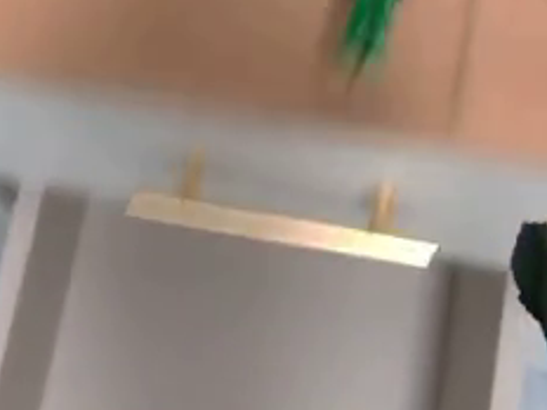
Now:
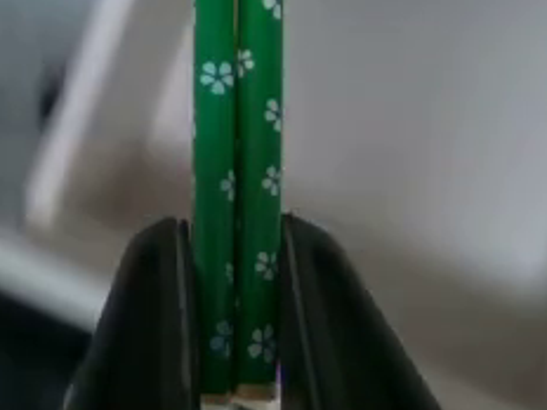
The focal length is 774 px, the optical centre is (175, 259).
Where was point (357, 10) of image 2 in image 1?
[175, 388]
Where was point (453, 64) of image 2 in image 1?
out of view
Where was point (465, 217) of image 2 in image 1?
out of view
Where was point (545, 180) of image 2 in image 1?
out of view
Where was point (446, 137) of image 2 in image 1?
out of view
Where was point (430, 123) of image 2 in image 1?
out of view
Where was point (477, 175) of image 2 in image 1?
out of view
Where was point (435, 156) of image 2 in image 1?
out of view
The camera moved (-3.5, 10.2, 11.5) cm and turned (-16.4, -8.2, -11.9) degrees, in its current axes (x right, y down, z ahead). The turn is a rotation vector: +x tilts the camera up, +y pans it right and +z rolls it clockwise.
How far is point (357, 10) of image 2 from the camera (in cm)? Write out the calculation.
Same point in image 1: (175, 388)
Lens distortion: small
With the camera's turn undone = (175, 388) rotated by (16.4, 8.2, 11.9) degrees = (282, 175)
Shift in y = 175 − 10 = 165 px
Pixels from centre = 175 − 259 = -84 px
Depth = (focal length × move down − pixels from centre × move ahead) / shift = (774 × 10.2 − (-84) × 11.5) / 165 = (7894.8 − (-966)) / 165 = 8860.8 / 165 = 53.7 cm
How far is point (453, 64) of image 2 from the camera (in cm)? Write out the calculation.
Same point in image 1: out of view, so can't triangulate
Depth ≈ 52.1 cm
